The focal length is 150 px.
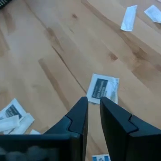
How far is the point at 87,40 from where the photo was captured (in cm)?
30.2

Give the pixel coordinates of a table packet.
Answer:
(103, 87)

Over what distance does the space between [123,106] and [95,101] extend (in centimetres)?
4.7

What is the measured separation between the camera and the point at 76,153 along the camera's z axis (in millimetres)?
46

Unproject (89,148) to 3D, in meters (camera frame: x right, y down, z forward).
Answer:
(0.014, 0.106, 0.226)

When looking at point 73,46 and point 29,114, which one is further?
point 73,46

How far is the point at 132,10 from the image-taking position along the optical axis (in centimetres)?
29.7

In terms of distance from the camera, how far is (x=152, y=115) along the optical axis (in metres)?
0.217

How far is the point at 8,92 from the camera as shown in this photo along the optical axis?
0.309 m

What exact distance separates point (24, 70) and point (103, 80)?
0.571 ft

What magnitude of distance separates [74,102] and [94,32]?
15.1cm

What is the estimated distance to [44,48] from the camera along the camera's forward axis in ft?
1.071

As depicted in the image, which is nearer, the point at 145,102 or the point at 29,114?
the point at 145,102

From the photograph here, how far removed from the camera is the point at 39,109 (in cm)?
27.5

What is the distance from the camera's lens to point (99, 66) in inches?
10.74

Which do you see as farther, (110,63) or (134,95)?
(110,63)

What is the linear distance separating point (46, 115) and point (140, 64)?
0.626 feet

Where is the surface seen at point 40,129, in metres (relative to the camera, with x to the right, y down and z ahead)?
(-0.072, 0.086, 0.260)
